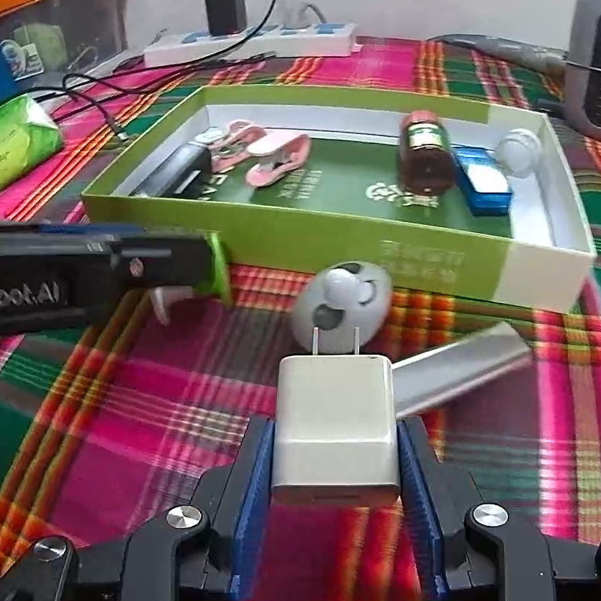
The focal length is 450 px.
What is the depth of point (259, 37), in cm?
43.5
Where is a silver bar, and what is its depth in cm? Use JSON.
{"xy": [460, 374], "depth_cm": 15.6}
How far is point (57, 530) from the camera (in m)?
0.126
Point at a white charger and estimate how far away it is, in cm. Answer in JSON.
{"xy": [335, 433], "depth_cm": 11.2}
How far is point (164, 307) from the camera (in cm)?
17.5
